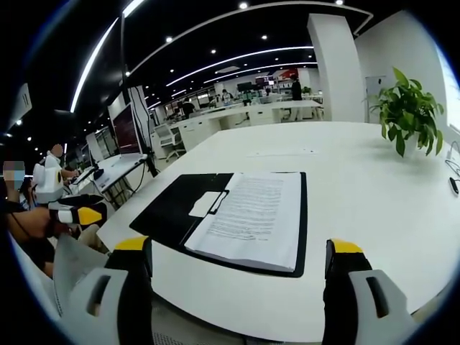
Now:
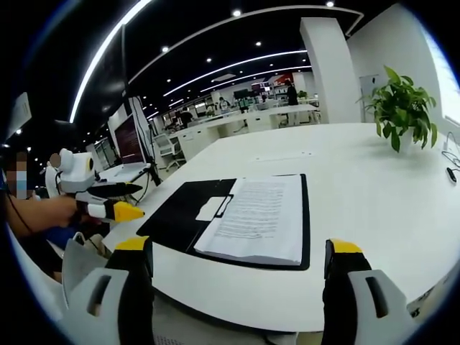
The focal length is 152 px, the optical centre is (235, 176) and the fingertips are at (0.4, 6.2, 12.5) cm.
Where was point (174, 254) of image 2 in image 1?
[166, 251]
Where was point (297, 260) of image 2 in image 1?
[290, 266]
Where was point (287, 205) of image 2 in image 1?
[285, 205]
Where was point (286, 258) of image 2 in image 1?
[279, 264]
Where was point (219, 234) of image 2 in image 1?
[211, 233]
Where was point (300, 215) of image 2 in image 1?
[298, 216]
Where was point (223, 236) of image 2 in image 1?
[215, 234]
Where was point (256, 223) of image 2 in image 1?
[251, 223]
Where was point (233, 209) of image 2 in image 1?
[228, 206]
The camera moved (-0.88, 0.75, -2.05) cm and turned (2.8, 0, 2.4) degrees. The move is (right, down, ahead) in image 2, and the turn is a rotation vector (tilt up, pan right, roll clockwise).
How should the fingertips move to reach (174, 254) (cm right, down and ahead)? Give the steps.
In image 1: (166, 251)
Lens distortion: too large to triangulate
Depth ~ 29.4 cm
Right of the camera ~ -14.1 cm
Down from the camera ~ 18.0 cm
From the fingertips = (right, down, depth) - fingertips = (-14.1, 18.0, 29.4) - (0.4, 6.2, 12.5) = (-14.5, 11.8, 16.9) cm
Between the fingers? no
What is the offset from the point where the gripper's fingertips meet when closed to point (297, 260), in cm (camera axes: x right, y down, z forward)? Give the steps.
In image 1: (290, 266)
Lens distortion: too large to triangulate
Depth ~ 20.7 cm
Right of the camera ~ 10.1 cm
Down from the camera ~ 13.9 cm
From the fingertips = (right, down, depth) - fingertips = (10.1, 13.9, 20.7) - (0.4, 6.2, 12.5) = (9.7, 7.7, 8.2) cm
Between the fingers? no
